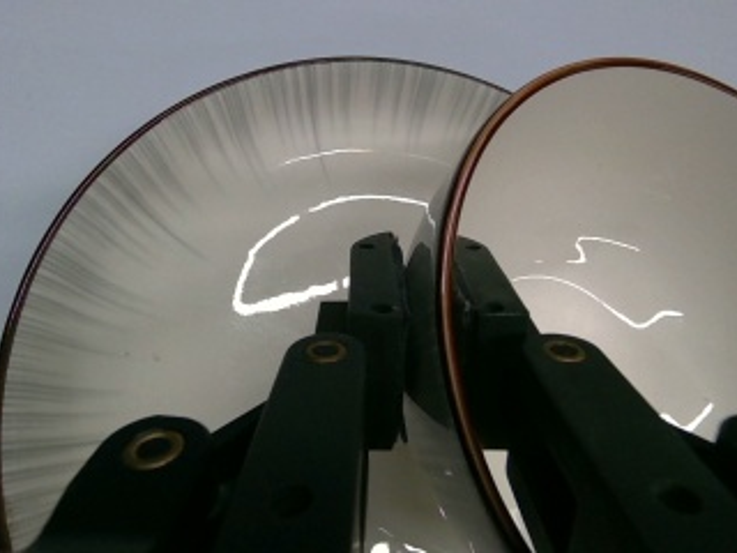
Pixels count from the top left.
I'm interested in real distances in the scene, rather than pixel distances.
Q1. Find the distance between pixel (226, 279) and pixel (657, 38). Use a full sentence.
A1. Measured point to point, pixel (226, 279) and pixel (657, 38) are 23.5 centimeters apart.

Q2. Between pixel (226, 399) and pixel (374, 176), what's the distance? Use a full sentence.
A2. The actual distance between pixel (226, 399) and pixel (374, 176) is close to 8.0 centimeters.

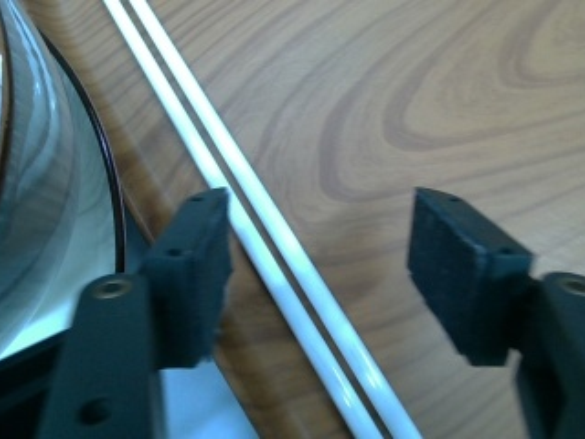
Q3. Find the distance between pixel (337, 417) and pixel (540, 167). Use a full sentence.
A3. Measured point to point, pixel (337, 417) and pixel (540, 167) are 10.1 centimeters apart.

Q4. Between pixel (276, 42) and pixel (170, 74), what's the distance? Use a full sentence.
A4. The actual distance between pixel (276, 42) and pixel (170, 74) is close to 3.6 centimeters.

